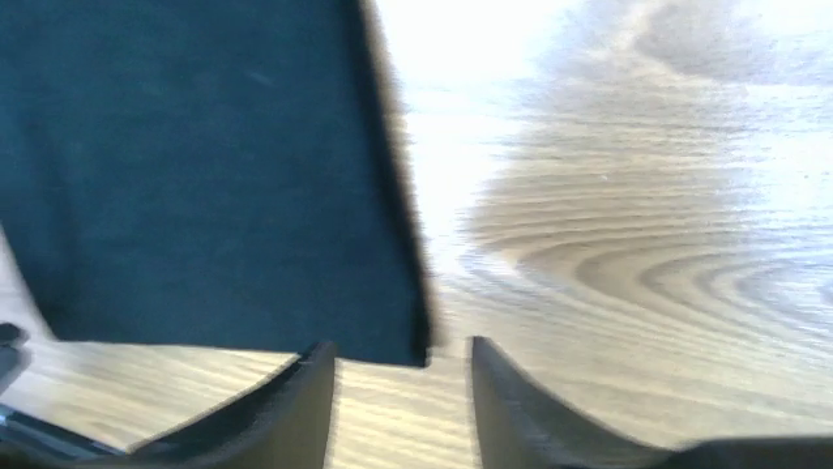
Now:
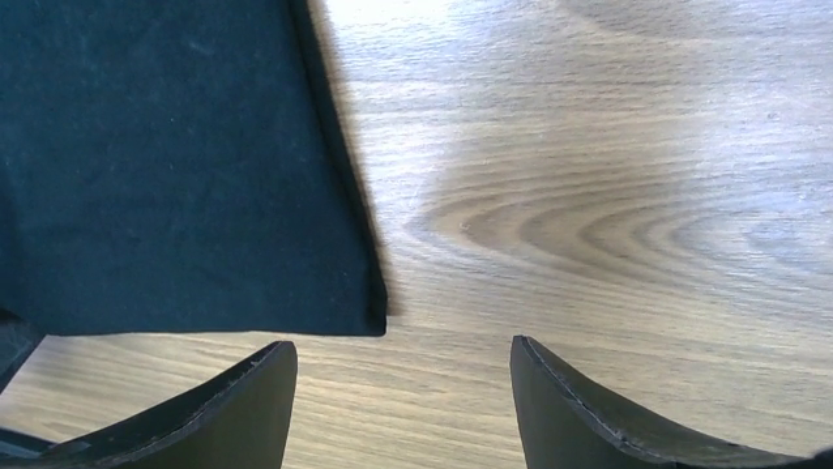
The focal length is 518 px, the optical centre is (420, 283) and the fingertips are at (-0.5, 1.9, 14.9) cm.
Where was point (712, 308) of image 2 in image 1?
[777, 361]
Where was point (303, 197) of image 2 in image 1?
[353, 227]
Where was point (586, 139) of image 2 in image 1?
[652, 182]
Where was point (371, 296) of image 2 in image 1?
[416, 326]
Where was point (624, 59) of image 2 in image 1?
[698, 103]
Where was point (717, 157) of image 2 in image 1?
[794, 208]
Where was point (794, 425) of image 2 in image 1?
out of view
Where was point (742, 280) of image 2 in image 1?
[812, 334]
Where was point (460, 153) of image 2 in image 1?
[517, 190]
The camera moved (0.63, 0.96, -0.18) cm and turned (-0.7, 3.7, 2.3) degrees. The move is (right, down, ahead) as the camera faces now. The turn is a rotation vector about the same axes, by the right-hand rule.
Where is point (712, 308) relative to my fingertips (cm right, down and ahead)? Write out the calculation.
Match in image 1: (777, 361)
Lens distortion: small
Corrected for the turn = (777, 361) rotated by (0.7, -3.7, -2.3) degrees = (732, 338)
Parallax in y = 338 - 308 = 30 px
Pixels from centre = 338 - 283 = 55 px
Depth = (focal length * move down - pixels from centre * move ahead) / parallax = (518 * 0.96 - 55 * (-0.18)) / 30 = (497.28 - (-9.9)) / 30 = 507.18 / 30 = 16.9 cm
Right of the camera = (x - centre x) * depth / focal length = (712 - 420) * 16.9 / 518 = 9.5 cm
Down from the camera = (y - centre y) * depth / focal length = (308 - 283) * 16.9 / 518 = 0.8 cm
Offset = (right, down, depth) - fingertips = (9.5, 0.8, 16.9) - (-0.5, 1.9, 14.9) = (10.0, -1.1, 2.0) cm
Between the fingers? no
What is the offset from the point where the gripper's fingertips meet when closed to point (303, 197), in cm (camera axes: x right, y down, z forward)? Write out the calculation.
Match in image 1: (353, 227)
Lens distortion: small
Corrected for the turn = (353, 227) rotated by (0.7, -3.7, -2.3) degrees = (316, 223)
Parallax in y = 223 - 197 = 26 px
Pixels from centre = 223 - 283 = -60 px
Depth = (focal length * move down - pixels from centre * move ahead) / parallax = (518 * 0.96 - (-60) * (-0.18)) / 26 = (497.28 - 10.8) / 26 = 486.48 / 26 = 18.7 cm
Right of the camera = (x - centre x) * depth / focal length = (303 - 420) * 18.7 / 518 = -4.2 cm
Down from the camera = (y - centre y) * depth / focal length = (197 - 283) * 18.7 / 518 = -3.1 cm
Offset = (right, down, depth) - fingertips = (-4.2, -3.1, 18.7) - (-0.5, 1.9, 14.9) = (-3.7, -5.0, 3.8) cm
Between the fingers? no
